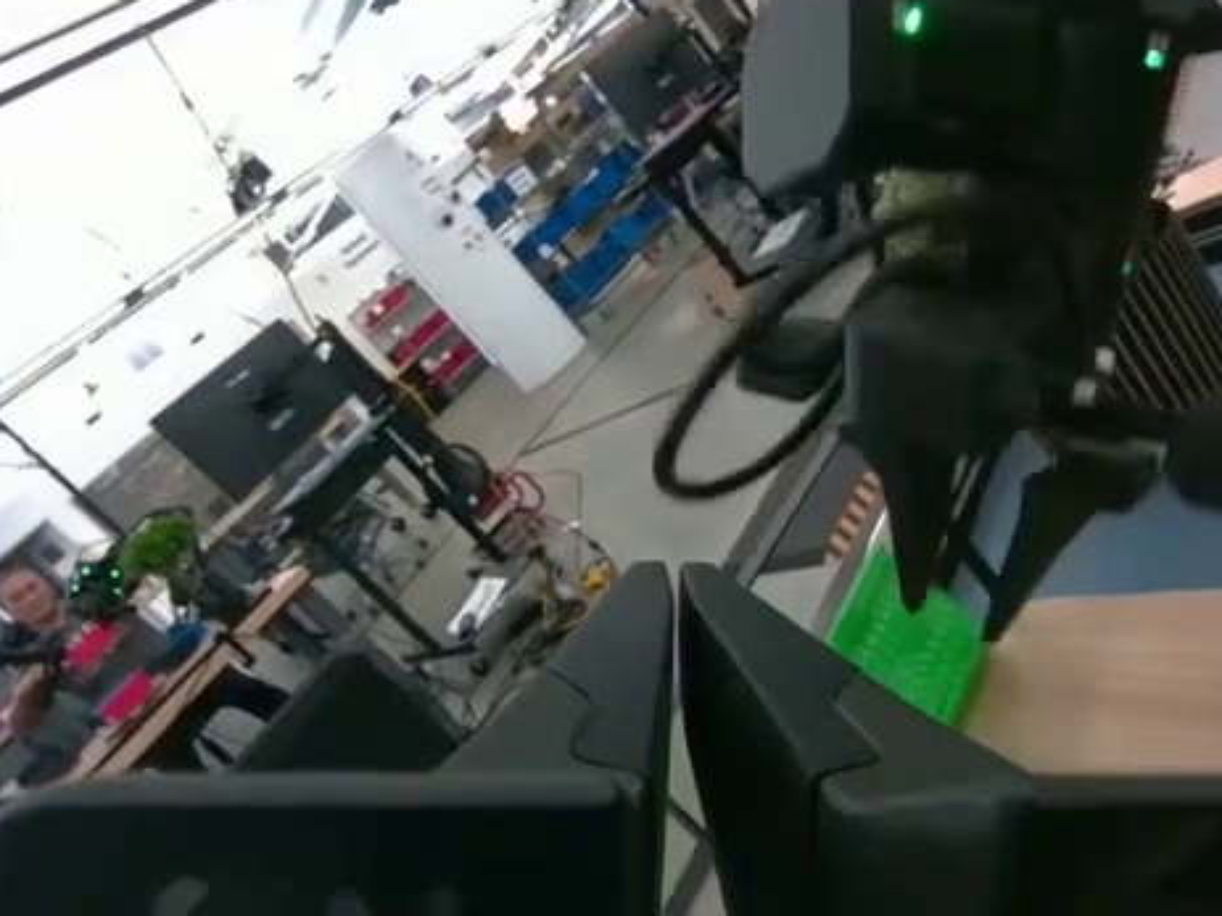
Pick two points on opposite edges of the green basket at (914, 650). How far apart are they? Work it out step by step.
True size ≈ 7.1 cm
Edges: (850, 595), (972, 678)
Apparent size = √((972 − 850)² + (678 − 595)²) = 148 px
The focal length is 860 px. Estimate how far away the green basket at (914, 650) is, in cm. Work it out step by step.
Distance from the camera = focal length × true size / apparent size = 860 × 7.1 / 148 = 41.3 cm
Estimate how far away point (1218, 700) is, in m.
0.319
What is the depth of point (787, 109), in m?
0.246
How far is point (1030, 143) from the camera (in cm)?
25.1
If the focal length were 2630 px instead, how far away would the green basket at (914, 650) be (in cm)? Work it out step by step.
Distance from the camera = focal length × true size / apparent size = 2630 × 7.1 / 148 = 126.2 cm
